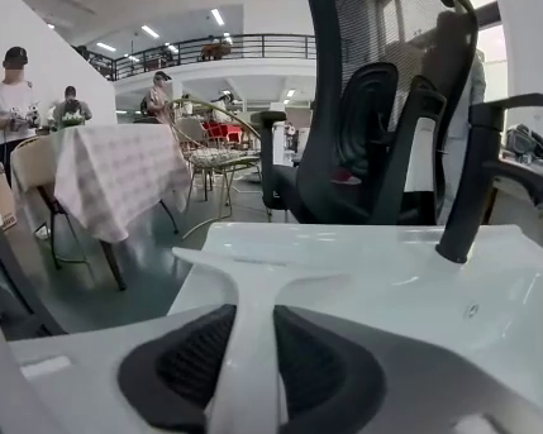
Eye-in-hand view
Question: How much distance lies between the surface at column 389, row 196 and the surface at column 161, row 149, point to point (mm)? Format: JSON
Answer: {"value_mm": 972}

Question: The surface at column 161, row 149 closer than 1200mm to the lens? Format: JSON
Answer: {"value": true}

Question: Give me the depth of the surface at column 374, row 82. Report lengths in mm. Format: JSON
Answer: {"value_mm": 328}

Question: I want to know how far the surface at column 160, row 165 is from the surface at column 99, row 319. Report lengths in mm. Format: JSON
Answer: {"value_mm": 748}

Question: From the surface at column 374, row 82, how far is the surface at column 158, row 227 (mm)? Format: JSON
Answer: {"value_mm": 1406}

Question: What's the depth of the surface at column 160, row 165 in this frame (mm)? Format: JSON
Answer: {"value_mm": 847}

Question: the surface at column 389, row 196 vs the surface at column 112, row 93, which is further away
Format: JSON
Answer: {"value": "surface at column 112, row 93"}

